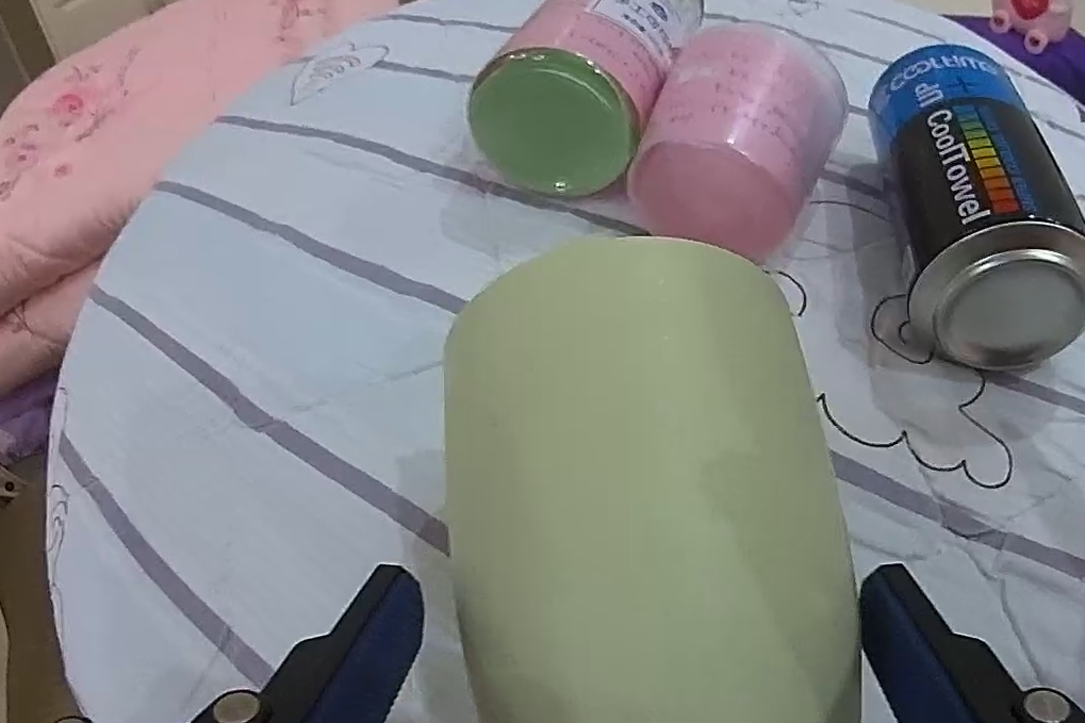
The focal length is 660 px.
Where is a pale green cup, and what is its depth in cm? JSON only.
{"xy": [647, 530], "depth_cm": 9.3}
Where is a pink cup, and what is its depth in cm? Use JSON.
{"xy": [748, 116], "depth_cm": 18.6}
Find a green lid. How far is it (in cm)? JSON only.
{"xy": [553, 121], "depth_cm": 21.9}
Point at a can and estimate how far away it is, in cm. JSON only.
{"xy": [1002, 256], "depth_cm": 15.5}
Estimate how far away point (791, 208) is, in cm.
19.2
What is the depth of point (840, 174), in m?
0.252
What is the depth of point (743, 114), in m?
0.187
